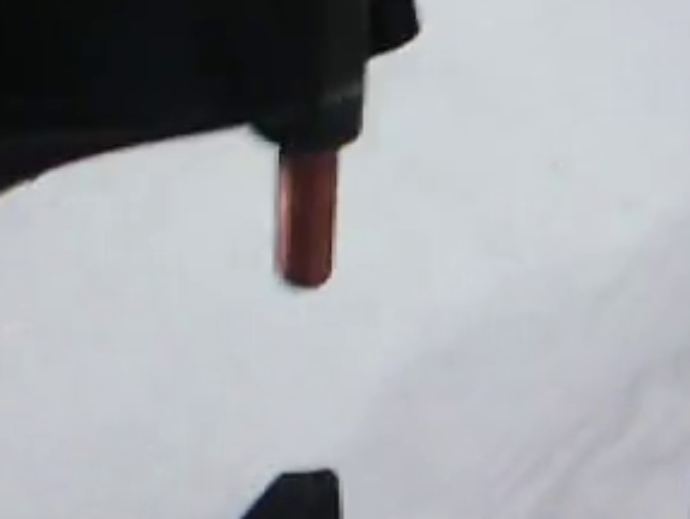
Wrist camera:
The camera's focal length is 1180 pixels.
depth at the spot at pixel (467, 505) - 17.3 inches.
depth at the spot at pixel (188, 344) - 22.0 inches.
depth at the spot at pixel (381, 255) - 20.9 inches.
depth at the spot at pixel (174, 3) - 5.9 inches.
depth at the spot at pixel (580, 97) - 20.7 inches.
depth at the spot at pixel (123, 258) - 24.3 inches.
